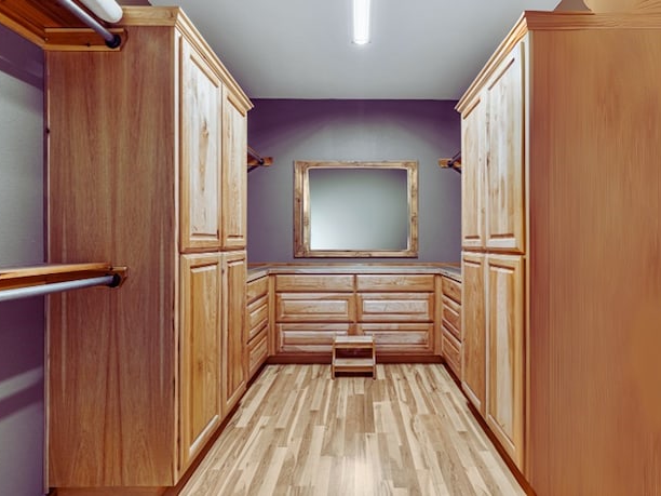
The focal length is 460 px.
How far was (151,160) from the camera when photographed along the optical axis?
1.87 m

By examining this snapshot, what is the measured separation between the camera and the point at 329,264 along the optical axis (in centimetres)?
477

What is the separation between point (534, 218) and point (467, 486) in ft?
3.99

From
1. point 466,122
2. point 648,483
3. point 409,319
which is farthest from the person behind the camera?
point 409,319

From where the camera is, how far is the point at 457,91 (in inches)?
177

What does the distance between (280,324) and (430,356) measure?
139 cm

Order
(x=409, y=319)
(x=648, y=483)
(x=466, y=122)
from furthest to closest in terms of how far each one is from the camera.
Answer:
(x=409, y=319) > (x=466, y=122) > (x=648, y=483)

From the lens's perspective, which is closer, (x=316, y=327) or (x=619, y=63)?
(x=619, y=63)

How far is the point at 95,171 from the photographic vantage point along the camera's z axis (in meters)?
1.87

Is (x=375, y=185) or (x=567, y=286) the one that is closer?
(x=567, y=286)

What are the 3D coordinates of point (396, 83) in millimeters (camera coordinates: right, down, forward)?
(624, -1543, 4298)

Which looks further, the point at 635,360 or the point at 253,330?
the point at 253,330

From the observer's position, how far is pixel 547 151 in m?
1.86

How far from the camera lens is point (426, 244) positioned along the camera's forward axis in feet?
15.7

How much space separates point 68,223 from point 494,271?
1.98 m

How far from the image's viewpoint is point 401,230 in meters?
4.77

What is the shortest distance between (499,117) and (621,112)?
613 mm

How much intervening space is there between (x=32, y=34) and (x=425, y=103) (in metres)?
3.74

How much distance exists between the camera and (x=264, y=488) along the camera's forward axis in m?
2.02

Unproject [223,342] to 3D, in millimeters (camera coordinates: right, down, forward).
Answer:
(-601, 526, 2555)

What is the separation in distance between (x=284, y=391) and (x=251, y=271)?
3.47ft

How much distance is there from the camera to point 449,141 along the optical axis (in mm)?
4769

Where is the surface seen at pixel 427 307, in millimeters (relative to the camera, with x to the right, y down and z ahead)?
(872, 536, 4127)
